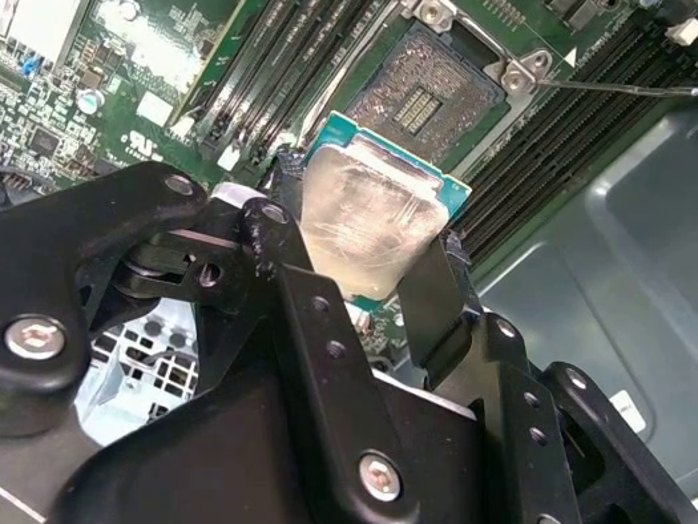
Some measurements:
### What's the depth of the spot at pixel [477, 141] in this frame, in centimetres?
24 centimetres

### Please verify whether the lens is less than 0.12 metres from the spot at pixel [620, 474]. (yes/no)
Yes

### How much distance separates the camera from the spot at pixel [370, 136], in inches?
5 inches

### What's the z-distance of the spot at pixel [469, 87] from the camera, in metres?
0.22 metres

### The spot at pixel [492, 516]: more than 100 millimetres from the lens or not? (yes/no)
No

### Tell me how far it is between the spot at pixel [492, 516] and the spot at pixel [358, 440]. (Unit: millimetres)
24 millimetres

